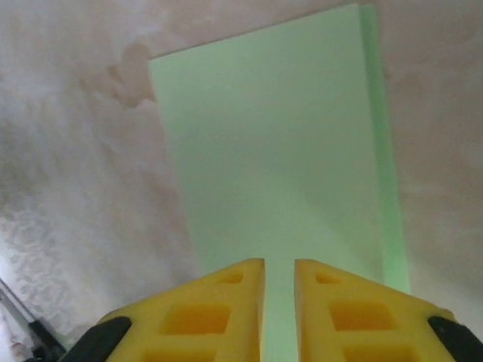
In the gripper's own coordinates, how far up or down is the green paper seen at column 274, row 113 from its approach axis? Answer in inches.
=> The TCP, moving up or down in the gripper's own frame to center on the green paper seen at column 274, row 113, needs to go 1.1 inches up.
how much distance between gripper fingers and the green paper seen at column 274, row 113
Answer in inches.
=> The Euclidean distance from the gripper fingertips to the green paper is 1.9 inches.
